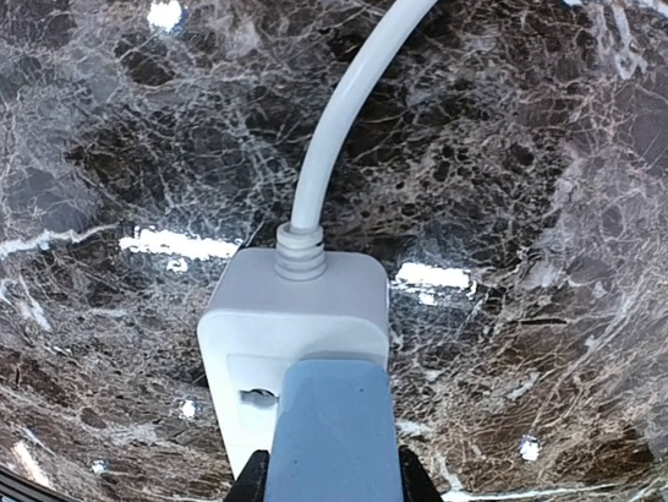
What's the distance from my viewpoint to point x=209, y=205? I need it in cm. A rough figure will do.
Point x=209, y=205 sits about 12 centimetres away.
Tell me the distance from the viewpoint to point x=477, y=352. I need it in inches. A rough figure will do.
5 inches from the camera.
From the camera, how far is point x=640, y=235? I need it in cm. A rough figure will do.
11 centimetres, roughly.
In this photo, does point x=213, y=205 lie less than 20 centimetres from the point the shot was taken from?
yes
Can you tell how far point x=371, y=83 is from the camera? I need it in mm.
Around 89 millimetres.
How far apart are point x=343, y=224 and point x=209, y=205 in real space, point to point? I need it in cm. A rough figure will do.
About 4 centimetres apart.
